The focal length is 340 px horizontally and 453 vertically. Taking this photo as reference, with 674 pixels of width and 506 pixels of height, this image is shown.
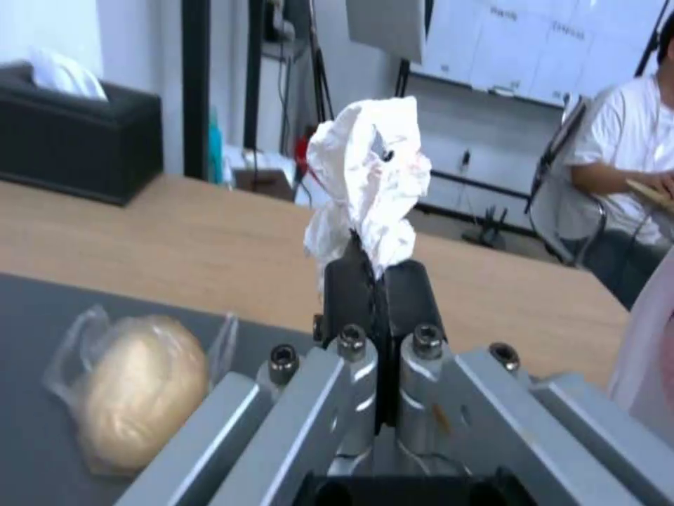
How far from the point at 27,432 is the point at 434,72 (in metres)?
2.58

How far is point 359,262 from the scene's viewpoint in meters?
0.13

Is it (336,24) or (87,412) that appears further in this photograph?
(336,24)

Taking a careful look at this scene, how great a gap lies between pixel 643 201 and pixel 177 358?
1524 millimetres

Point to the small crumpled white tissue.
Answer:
(369, 178)

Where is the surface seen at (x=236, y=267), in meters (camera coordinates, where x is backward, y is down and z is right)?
(-0.426, 0.018, -0.124)

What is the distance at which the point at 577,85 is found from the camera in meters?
2.45

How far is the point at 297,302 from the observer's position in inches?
15.79

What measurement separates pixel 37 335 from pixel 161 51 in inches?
21.87

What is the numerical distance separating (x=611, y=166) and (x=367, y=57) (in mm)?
1628

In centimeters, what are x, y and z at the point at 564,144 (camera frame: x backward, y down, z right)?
(-166.0, -37.6, 110.1)

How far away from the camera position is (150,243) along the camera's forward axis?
16.74 inches

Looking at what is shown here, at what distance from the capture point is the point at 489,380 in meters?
0.07

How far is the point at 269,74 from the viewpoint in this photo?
1.54 metres

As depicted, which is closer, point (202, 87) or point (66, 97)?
point (66, 97)

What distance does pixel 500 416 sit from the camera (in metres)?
0.07

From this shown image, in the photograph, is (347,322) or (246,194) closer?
(347,322)

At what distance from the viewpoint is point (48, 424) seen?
24.1 cm
